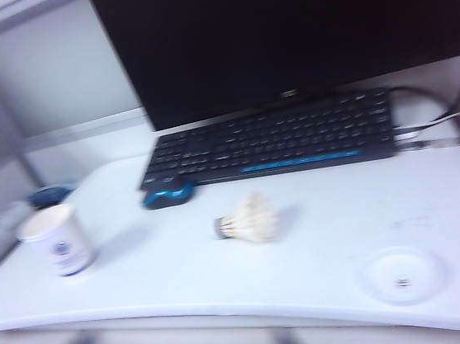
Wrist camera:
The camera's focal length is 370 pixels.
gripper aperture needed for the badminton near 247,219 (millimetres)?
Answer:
Something like 65 mm.
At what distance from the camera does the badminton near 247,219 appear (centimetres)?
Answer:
I'd say 45.1 cm.
